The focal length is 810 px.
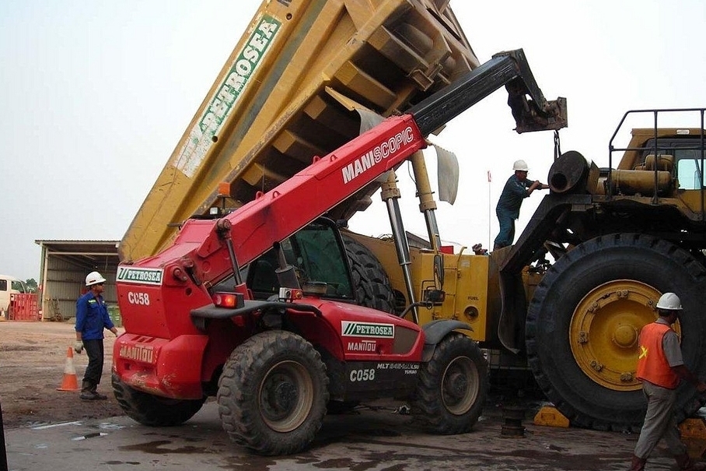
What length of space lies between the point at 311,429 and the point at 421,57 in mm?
4366

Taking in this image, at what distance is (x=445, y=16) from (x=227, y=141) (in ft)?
9.59

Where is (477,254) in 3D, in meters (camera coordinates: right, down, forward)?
(1.52, 0.24, 9.80)

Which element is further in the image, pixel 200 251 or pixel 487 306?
pixel 487 306

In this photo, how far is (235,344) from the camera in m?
6.71

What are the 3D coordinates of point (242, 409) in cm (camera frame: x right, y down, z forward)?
(-83, 131, 607)

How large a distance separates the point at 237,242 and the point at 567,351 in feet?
11.5

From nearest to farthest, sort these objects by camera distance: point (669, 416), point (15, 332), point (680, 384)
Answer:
1. point (669, 416)
2. point (680, 384)
3. point (15, 332)

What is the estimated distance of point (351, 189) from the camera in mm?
7609

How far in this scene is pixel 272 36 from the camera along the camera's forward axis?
890cm

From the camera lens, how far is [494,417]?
9.12m

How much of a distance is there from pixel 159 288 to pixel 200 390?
910 millimetres

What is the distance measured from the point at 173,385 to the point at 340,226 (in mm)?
2487

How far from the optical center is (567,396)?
7.92m

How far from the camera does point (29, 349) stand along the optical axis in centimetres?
1670

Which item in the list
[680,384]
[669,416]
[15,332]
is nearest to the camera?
[669,416]

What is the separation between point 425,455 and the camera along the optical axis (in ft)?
21.8

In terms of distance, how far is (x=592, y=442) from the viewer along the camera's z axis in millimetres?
7387

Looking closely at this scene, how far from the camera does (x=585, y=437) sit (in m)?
7.61

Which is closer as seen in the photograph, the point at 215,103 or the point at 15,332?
the point at 215,103

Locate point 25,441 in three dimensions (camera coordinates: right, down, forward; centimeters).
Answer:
(-274, 171, 674)

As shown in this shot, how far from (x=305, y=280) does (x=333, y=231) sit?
2.15ft

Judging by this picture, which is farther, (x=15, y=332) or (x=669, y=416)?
(x=15, y=332)
